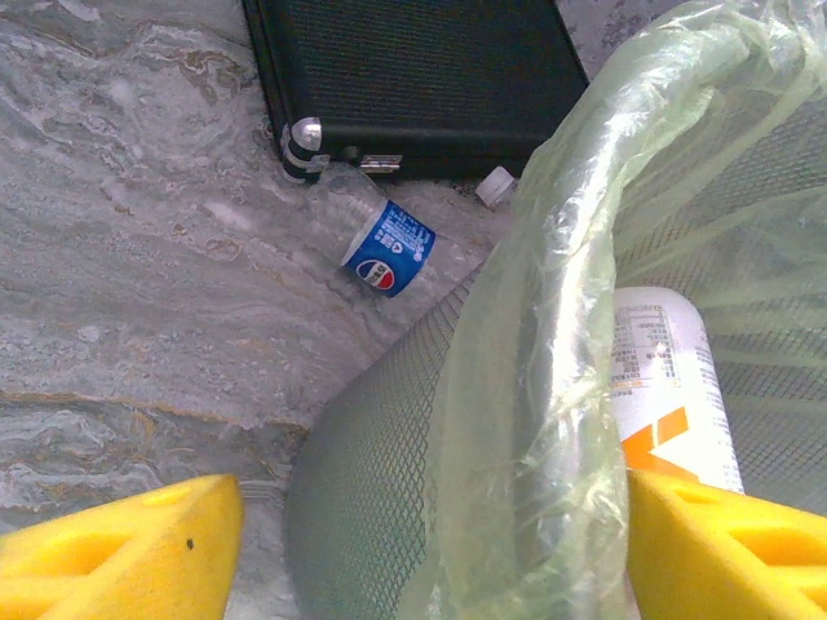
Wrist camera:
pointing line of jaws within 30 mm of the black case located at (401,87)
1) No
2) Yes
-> 1
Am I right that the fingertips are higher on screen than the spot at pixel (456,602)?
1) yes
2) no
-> 1
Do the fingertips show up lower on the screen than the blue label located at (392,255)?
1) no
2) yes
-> 2
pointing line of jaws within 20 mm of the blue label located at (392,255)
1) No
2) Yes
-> 1
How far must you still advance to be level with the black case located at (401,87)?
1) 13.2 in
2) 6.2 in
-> 1
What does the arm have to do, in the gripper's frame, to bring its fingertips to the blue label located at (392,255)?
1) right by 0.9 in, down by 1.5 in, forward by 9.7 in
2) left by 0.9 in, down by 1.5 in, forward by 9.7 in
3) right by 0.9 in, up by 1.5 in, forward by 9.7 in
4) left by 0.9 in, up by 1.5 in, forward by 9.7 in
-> 2
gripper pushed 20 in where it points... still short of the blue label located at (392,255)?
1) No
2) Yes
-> 1
